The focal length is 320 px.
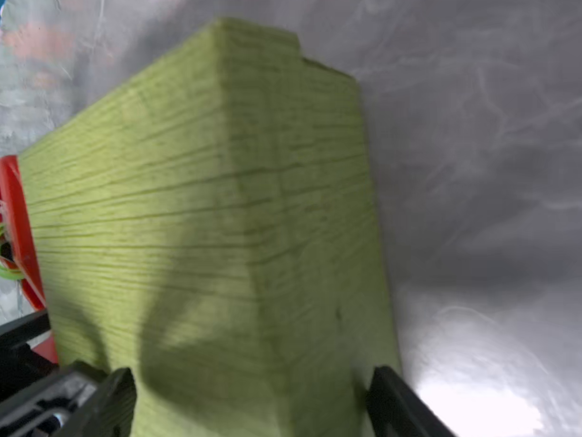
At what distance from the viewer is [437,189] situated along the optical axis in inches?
4.55

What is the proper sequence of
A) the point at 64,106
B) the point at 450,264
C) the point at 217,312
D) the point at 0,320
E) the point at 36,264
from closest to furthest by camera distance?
the point at 217,312, the point at 450,264, the point at 36,264, the point at 64,106, the point at 0,320

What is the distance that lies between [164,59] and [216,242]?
40 mm

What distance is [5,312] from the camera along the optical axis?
1.508ft

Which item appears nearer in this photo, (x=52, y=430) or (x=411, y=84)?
(x=411, y=84)

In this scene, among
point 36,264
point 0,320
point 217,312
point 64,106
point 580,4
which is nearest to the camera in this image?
point 217,312

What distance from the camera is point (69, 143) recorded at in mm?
95

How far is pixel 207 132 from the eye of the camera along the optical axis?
0.206 ft

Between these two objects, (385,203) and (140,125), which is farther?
(385,203)

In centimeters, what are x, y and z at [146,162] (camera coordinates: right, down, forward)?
(-3.6, -1.3, 7.5)

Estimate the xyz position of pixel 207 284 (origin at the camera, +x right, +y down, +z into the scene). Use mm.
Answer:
(-19, 14, 70)

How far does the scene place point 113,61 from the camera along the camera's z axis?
19.7 cm

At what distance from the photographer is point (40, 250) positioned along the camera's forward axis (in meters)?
0.126

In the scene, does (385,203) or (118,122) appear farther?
(385,203)

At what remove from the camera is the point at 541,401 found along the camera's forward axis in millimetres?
113

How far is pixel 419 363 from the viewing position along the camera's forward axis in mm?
131

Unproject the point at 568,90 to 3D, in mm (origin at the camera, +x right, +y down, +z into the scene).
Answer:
(74, -33, 95)

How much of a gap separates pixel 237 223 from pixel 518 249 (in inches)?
3.60

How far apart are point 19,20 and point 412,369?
404mm

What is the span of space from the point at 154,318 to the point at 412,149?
0.098 meters

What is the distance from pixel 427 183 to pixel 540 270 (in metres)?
0.039

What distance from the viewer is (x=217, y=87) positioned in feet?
0.196

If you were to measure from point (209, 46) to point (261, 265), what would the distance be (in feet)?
0.136
